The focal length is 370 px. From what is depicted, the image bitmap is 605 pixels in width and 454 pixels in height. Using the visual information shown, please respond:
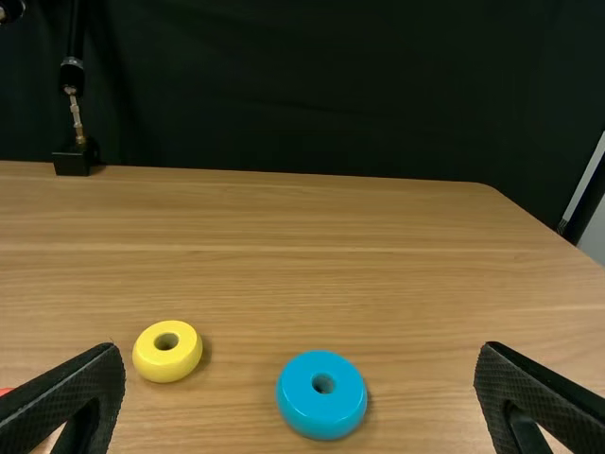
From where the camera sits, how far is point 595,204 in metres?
0.664

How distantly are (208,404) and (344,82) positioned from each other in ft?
1.844

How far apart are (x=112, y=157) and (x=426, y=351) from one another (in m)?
0.615

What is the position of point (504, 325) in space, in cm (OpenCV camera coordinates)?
(19.9, 9.3, 34.8)

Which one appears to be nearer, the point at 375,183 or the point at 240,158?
the point at 375,183

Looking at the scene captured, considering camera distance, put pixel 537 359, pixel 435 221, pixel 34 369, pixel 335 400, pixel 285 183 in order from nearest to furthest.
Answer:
pixel 335 400
pixel 34 369
pixel 537 359
pixel 435 221
pixel 285 183

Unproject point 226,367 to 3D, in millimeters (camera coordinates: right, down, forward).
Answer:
(-53, 106, 278)

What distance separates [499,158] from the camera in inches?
28.84

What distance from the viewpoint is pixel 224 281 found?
0.365 meters

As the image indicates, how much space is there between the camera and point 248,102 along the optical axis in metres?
0.642

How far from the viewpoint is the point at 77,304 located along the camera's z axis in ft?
1.046

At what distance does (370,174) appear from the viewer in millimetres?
727

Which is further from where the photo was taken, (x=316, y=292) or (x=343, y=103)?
(x=343, y=103)

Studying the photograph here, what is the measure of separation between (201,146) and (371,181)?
312 mm

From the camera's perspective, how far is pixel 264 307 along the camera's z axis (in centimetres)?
33.9

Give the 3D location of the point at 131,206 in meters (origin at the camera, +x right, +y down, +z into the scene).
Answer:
(-0.214, -0.029, 0.476)

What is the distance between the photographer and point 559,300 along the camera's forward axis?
39.2 cm

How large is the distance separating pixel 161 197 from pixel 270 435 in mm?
367

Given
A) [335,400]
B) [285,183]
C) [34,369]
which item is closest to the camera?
[335,400]

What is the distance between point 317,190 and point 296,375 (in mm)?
365

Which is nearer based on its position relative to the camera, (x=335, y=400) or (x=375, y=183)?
(x=335, y=400)

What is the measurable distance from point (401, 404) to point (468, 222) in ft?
1.144

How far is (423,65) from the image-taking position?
640 mm
